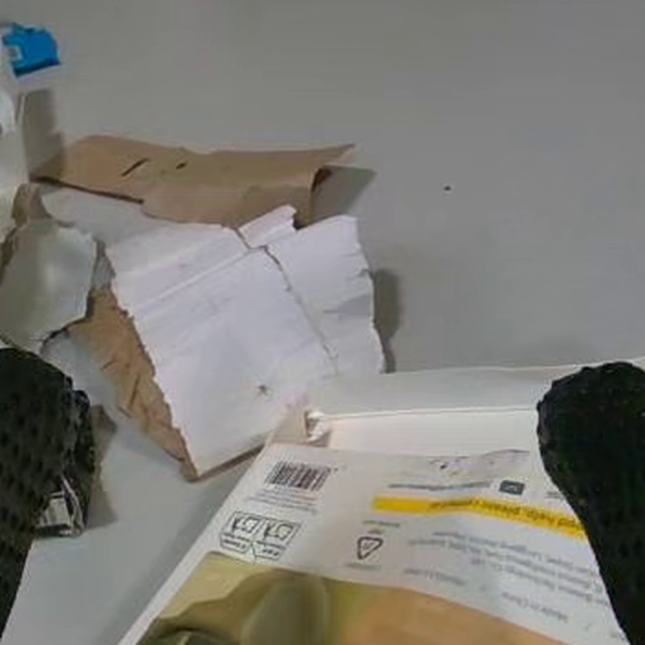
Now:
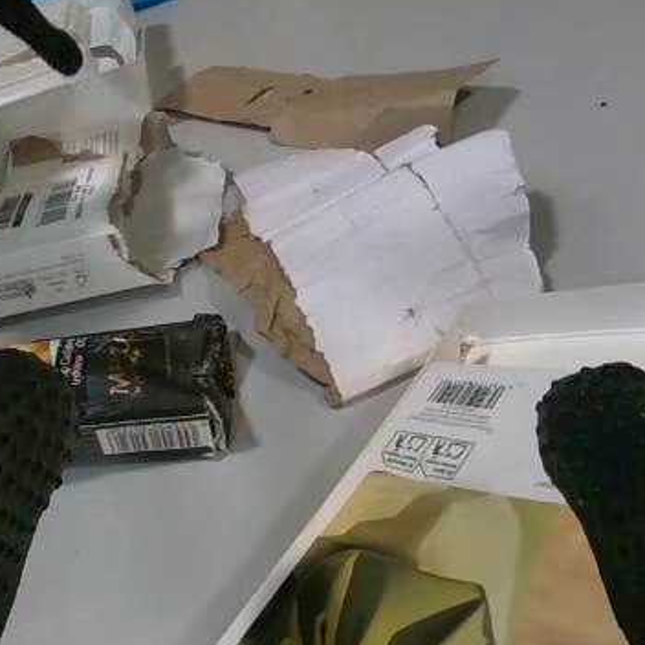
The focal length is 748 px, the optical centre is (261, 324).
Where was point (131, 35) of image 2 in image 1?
[9, 102]
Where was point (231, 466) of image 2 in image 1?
[88, 542]
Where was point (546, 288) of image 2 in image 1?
[387, 366]
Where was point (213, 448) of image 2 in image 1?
[70, 525]
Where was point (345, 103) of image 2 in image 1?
[214, 180]
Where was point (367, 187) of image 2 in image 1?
[229, 265]
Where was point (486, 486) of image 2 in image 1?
[306, 567]
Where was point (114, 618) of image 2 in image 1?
out of view
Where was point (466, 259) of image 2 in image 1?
[315, 337]
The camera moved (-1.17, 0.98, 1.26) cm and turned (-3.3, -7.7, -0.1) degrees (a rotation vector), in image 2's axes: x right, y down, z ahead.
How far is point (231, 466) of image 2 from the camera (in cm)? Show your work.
Same point in image 1: (88, 542)
Lens distortion: small
Without the rotation = (88, 542) rotated by (3.3, 7.7, 0.1) degrees = (193, 492)
Parallax in x = 193 - 231 = -38 px
Pixels from centre = 193 - 261 = -68 px
Depth = (focal length * move right - pixels from centre * move ahead) / parallax = (748 * (-1.17) - (-68) * 1.26) / (-38) = (-875.16 - (-85.68)) / (-38) = -789.48 / (-38) = 20.8 cm
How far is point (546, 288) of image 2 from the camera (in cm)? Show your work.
Same point in image 1: (387, 366)
Lens distortion: small
Without the rotation = (387, 366) rotated by (3.3, 7.7, 0.1) degrees = (493, 324)
Parallax in x = 493 - 546 = -53 px
Pixels from centre = 493 - 261 = 232 px
Depth = (focal length * move right - pixels from centre * move ahead) / parallax = (748 * (-1.17) - 232 * 1.26) / (-53) = (-875.16 - 292.32) / (-53) = -1167.48 / (-53) = 22.0 cm
